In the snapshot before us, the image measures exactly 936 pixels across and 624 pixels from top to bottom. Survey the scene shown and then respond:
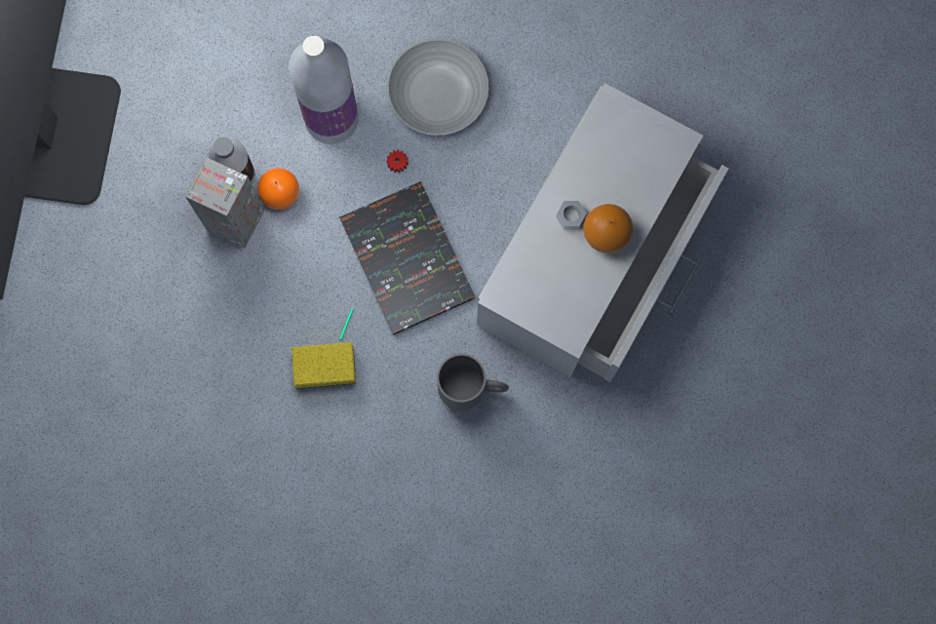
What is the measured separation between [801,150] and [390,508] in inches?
34.67

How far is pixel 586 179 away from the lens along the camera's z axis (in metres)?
2.22

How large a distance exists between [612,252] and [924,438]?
597 mm

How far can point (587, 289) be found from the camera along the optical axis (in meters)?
2.18

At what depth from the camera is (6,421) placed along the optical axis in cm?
230.5

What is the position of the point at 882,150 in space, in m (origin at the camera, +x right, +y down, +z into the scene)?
(0.675, -0.263, 2.406)

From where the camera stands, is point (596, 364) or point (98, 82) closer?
point (596, 364)

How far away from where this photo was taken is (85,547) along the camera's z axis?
226.6 centimetres

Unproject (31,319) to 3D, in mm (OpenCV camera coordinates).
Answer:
(-690, 12, 2339)

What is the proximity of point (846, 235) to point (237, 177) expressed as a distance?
97.2 centimetres

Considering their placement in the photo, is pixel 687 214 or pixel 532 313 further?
pixel 687 214

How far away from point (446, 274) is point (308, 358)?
255 mm

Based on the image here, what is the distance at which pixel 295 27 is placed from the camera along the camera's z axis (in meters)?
2.44

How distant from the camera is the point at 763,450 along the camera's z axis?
2.30 meters

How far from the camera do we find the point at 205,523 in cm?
227.5

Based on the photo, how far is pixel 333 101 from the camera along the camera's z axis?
2220 millimetres
